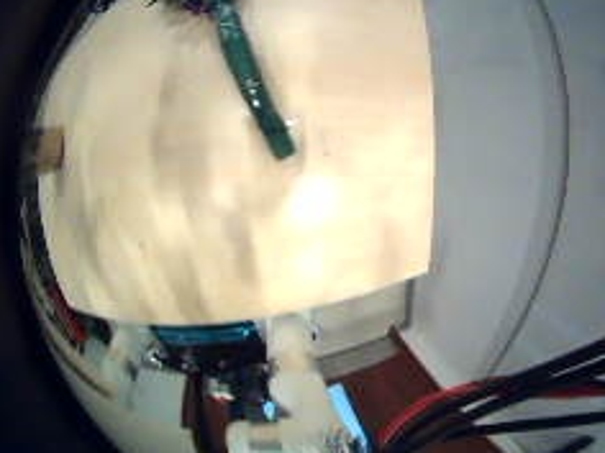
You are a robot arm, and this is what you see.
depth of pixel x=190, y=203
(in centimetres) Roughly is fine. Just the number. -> 31
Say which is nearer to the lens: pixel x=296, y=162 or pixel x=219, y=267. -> pixel x=296, y=162
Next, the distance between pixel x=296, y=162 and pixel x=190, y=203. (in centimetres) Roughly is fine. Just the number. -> 18
